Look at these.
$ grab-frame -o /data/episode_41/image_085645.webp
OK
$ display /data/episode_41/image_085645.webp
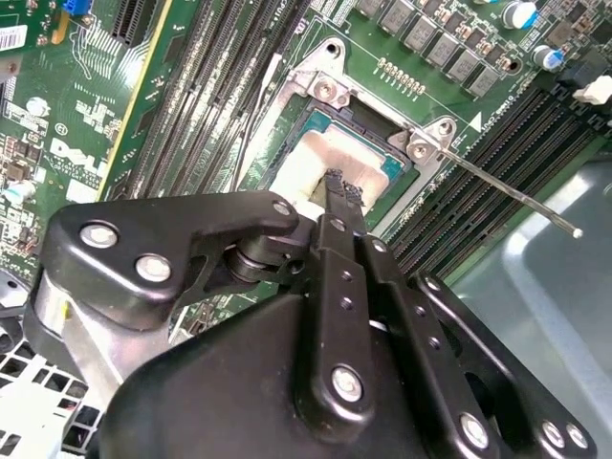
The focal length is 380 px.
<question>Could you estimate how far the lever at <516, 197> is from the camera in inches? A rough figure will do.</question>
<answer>4 in</answer>
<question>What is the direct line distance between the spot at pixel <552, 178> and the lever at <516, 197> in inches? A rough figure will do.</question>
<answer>3 in</answer>
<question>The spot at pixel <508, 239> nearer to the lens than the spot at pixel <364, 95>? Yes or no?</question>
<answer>no</answer>
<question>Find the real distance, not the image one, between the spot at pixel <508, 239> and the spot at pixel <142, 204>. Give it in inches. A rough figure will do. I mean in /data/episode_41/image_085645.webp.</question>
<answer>7 in</answer>
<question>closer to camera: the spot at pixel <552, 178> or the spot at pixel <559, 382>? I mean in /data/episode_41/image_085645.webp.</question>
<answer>the spot at pixel <559, 382></answer>
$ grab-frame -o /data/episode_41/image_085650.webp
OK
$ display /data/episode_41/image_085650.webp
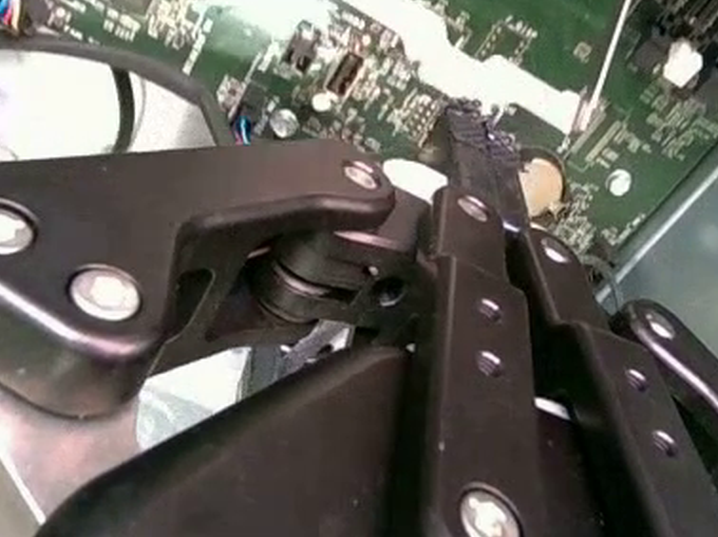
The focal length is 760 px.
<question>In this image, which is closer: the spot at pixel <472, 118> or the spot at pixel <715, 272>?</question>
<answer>the spot at pixel <472, 118></answer>
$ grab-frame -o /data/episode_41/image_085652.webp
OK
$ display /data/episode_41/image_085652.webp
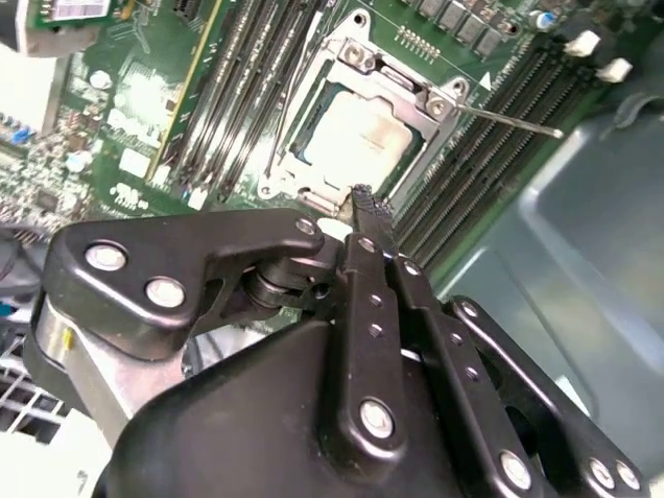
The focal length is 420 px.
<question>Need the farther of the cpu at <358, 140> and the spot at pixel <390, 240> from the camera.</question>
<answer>the cpu at <358, 140></answer>
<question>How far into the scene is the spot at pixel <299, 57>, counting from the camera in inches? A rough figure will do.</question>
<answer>7 in</answer>
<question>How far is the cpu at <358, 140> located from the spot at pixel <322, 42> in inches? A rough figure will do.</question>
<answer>2 in</answer>
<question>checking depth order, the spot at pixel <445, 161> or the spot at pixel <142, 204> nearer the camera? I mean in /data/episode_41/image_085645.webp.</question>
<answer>the spot at pixel <142, 204></answer>
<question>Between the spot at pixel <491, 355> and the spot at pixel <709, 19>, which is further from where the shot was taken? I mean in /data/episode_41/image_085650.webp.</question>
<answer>the spot at pixel <709, 19></answer>
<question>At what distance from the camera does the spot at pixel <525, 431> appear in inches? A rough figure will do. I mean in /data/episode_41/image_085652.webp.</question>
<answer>4 in</answer>
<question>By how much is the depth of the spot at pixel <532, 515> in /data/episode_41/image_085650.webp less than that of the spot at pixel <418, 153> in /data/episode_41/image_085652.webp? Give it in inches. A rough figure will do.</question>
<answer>6 in</answer>
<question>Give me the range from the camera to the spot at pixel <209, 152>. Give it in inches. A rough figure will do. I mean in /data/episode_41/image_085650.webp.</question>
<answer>4 in</answer>
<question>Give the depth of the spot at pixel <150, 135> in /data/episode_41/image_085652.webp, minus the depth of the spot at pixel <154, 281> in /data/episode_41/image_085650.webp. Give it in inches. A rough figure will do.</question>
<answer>5 in</answer>
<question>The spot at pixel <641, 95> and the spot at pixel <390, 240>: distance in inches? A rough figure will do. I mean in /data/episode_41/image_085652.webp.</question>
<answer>5 in</answer>
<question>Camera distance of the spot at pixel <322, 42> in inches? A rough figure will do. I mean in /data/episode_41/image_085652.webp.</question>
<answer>7 in</answer>
